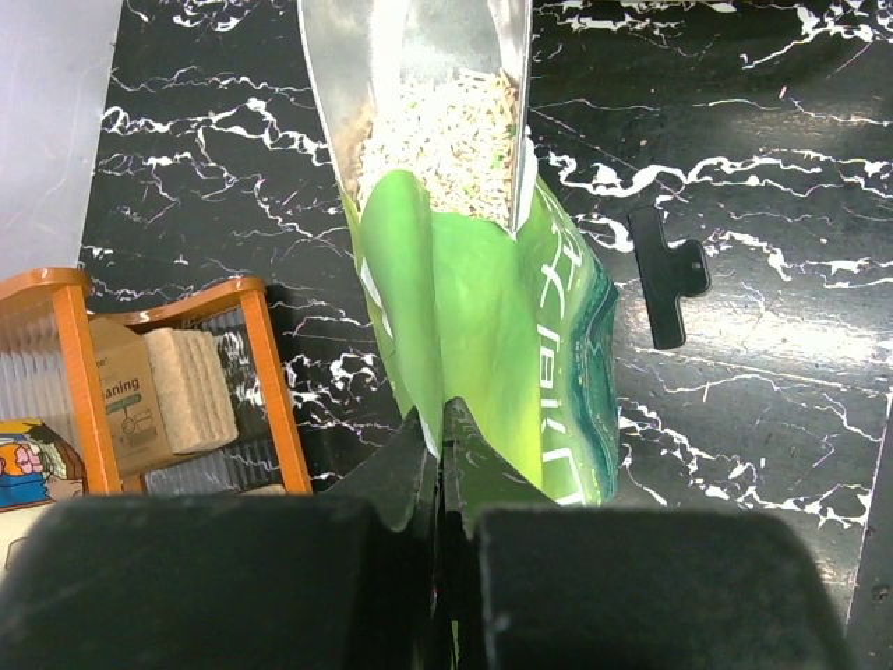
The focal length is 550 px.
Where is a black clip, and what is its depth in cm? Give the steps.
Position in the image: (674, 272)
Endpoints: (642, 281), (706, 267)
Size in pixels = √((706 − 642)² + (281 − 267)²) = 66 px
Physical size ≈ 4.3 cm
Depth = focal length × physical size ÷ size in pixels = 550 × 4.3 ÷ 66 = 35.8 cm
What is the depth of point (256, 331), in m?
0.454
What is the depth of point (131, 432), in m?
0.428
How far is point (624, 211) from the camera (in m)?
0.393
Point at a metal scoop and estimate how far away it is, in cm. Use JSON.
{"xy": [364, 45], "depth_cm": 18.2}
